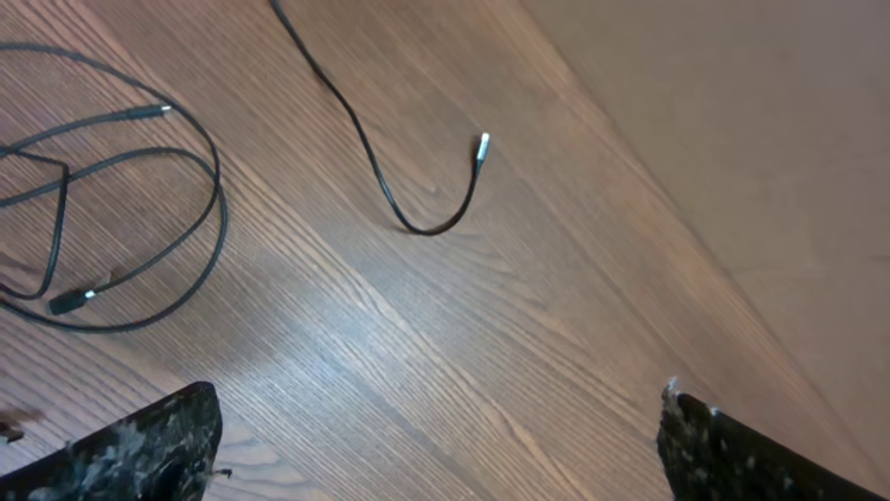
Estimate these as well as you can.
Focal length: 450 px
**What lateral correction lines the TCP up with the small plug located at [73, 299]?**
26.9 cm to the left.

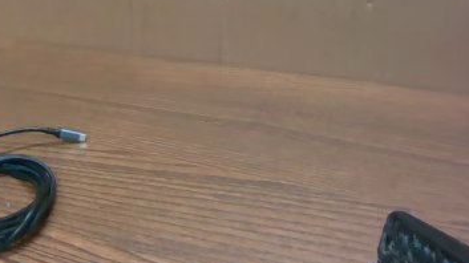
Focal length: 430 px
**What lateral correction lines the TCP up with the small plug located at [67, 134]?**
11.7 cm to the left.

